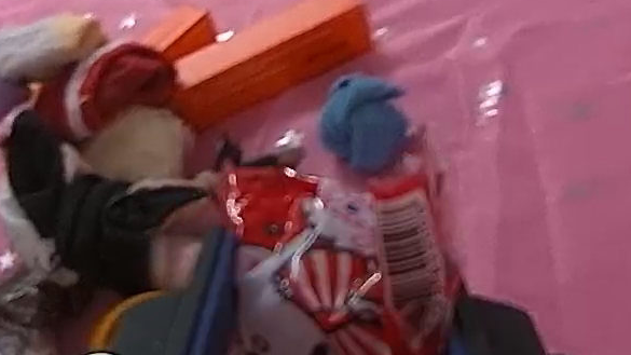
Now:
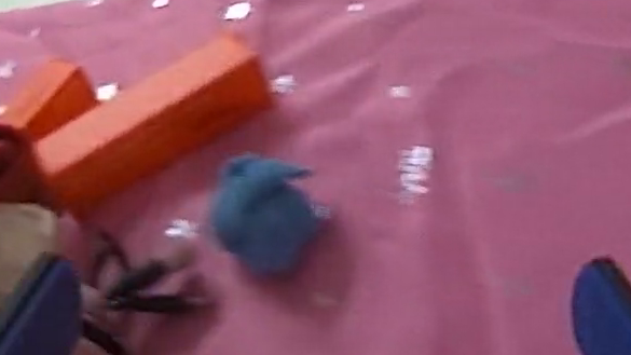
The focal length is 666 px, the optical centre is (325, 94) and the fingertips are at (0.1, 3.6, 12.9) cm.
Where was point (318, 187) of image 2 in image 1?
[409, 109]
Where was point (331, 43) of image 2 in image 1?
[424, 5]
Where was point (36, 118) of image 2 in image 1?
[172, 44]
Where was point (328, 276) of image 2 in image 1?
[414, 174]
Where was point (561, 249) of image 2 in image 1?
[608, 165]
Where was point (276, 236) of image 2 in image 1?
[374, 134]
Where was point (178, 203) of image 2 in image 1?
[288, 120]
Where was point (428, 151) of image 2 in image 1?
[502, 86]
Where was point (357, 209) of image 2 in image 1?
[440, 128]
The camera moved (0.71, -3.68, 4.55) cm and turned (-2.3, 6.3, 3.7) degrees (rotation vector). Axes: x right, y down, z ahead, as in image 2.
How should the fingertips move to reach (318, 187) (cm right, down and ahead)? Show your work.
Match in image 1: (409, 109)
Lens distortion: small
With the camera's turn undone = (409, 109) rotated by (2.3, -6.3, -3.7) degrees = (335, 79)
Shift in y = 79 - 187 = -108 px
Pixels from centre = 79 - 94 = -15 px
Depth = (focal length * move down - pixels from centre * move ahead) / shift = (666 * (-3.68) - (-15) * 4.55) / (-108) = (-2450.88 - (-68.25)) / (-108) = -2382.63 / (-108) = 22.1 cm
Right of the camera = (x - centre x) * depth / focal length = (318 - 325) * 22.1 / 666 = -0.2 cm
Down from the camera = (y - centre y) * depth / focal length = (187 - 94) * 22.1 / 666 = 3.1 cm
Offset = (right, down, depth) - fingertips = (-0.2, 3.1, 22.1) - (0.1, 3.6, 12.9) = (-0.3, -0.5, 9.2) cm
Is that point where the fingertips would close? no
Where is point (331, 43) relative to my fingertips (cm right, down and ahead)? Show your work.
Match in image 1: (424, 5)
Lens distortion: small
With the camera's turn undone = (424, 5) rotated by (2.3, -6.3, -3.7) degrees = (344, -25)
Shift in y = -25 - 43 = -68 px
Pixels from centre = -25 - 94 = -119 px
Depth = (focal length * move down - pixels from centre * move ahead) / shift = (666 * (-3.68) - (-119) * 4.55) / (-68) = (-2450.88 - (-541.45)) / (-68) = -1909.43 / (-68) = 28.1 cm
Right of the camera = (x - centre x) * depth / focal length = (331 - 325) * 28.1 / 666 = 0.3 cm
Down from the camera = (y - centre y) * depth / focal length = (43 - 94) * 28.1 / 666 = -2.2 cm
Offset = (right, down, depth) - fingertips = (0.3, -2.2, 28.1) - (0.1, 3.6, 12.9) = (0.2, -5.8, 15.2) cm
Is that point where the fingertips would close? no
